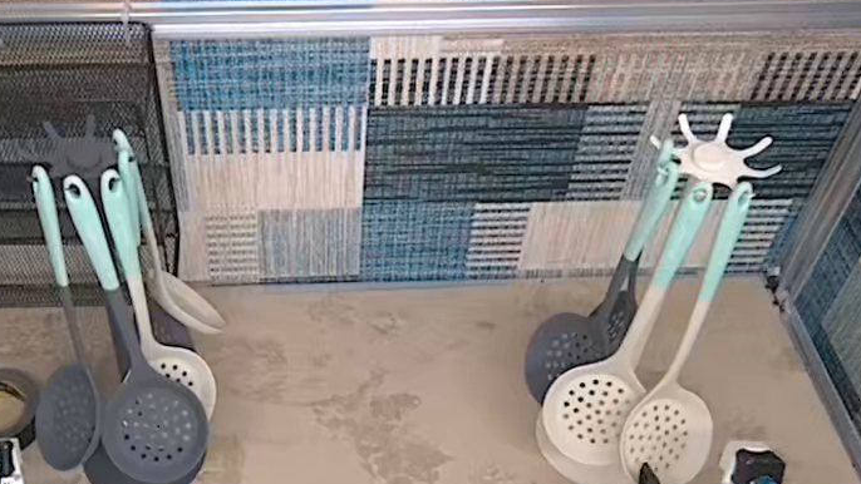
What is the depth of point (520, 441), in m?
1.065
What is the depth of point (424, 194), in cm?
117.0
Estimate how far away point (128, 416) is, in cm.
92.0
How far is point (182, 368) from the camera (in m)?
0.954
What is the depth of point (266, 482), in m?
1.057
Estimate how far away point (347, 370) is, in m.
1.152
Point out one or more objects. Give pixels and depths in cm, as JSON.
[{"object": "white skimmer mint handle", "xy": [188, 305], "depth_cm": 106.5}, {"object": "grey utensil rack stand", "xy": [83, 156], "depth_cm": 76.2}, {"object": "white skimmer", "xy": [180, 375], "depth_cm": 95.4}, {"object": "grey skimmer", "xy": [70, 406], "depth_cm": 93.4}]
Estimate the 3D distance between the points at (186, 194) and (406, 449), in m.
0.405
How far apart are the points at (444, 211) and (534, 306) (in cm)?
16.7
